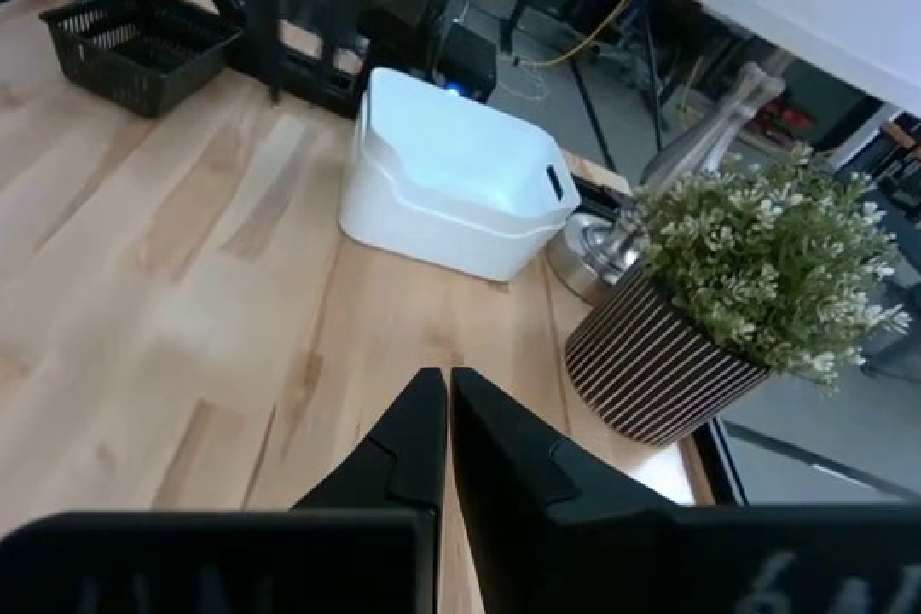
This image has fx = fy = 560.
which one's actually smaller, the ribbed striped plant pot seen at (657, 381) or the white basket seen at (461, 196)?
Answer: The ribbed striped plant pot
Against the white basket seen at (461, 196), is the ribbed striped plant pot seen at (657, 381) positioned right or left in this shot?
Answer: Right
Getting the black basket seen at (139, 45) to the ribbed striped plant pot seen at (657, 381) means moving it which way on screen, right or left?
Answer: Right
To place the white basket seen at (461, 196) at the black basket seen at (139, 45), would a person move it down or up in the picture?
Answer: Up
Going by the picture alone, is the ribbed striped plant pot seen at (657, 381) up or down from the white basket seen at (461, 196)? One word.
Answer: Down
